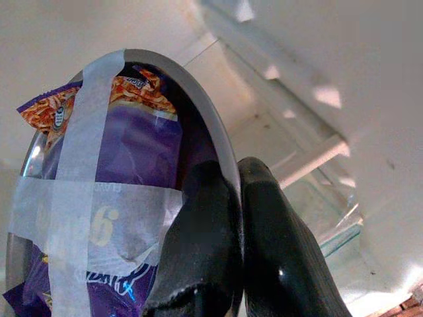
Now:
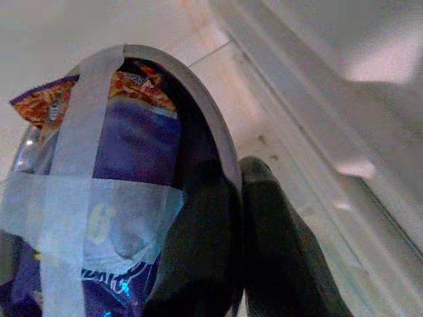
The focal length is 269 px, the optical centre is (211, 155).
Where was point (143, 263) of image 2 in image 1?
moved
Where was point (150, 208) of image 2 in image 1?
moved
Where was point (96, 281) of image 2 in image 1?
moved
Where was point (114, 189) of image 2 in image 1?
moved
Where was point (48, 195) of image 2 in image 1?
moved
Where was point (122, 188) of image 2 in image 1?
moved
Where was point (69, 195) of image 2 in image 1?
moved
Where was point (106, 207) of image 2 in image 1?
moved
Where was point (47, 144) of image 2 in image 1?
moved
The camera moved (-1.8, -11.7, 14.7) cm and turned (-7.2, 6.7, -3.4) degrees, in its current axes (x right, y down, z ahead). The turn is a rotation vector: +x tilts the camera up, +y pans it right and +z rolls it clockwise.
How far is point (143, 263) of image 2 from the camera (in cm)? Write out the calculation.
Match in image 1: it moved, so can't triangulate
Estimated depth ≈ 9.3 cm
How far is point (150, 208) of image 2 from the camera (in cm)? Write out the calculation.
Match in image 1: it moved, so can't triangulate
Estimated depth ≈ 9.8 cm
